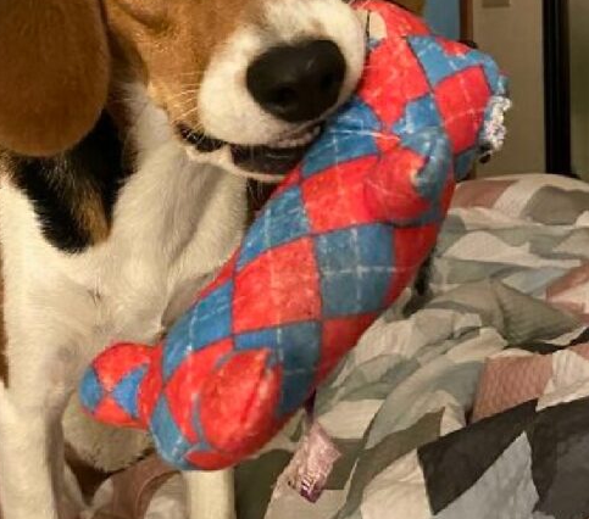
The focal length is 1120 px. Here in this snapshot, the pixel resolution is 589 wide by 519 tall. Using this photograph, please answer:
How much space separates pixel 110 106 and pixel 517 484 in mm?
573

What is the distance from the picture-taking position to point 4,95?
1096 mm

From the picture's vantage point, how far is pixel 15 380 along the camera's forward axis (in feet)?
4.11

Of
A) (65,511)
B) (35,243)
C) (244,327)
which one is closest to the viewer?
(244,327)

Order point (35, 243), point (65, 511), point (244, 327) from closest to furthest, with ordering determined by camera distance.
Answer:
point (244, 327)
point (35, 243)
point (65, 511)

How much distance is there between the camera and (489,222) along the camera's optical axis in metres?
2.41

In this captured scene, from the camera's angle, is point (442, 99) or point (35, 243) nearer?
point (442, 99)

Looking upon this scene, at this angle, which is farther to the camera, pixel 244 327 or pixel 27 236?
pixel 27 236

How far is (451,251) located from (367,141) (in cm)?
138

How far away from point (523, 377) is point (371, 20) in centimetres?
53

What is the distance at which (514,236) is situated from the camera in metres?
2.27

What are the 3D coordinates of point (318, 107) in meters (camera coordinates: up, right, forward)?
(0.13, 0.02, 0.93)

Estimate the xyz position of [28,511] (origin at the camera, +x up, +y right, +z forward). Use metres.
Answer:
(-0.28, -0.30, 1.27)

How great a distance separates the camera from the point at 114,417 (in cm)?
103

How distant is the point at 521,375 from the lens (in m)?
1.34

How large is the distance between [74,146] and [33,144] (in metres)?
0.09

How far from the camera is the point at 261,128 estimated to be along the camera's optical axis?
0.94 metres

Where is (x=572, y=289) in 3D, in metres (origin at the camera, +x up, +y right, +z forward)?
(-0.05, 0.46, 1.88)

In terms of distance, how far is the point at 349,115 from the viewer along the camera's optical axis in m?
0.94

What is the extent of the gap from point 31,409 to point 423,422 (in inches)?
17.5

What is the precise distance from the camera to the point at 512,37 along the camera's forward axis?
11.2 ft

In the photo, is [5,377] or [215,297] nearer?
[215,297]

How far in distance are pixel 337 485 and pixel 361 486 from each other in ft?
0.45
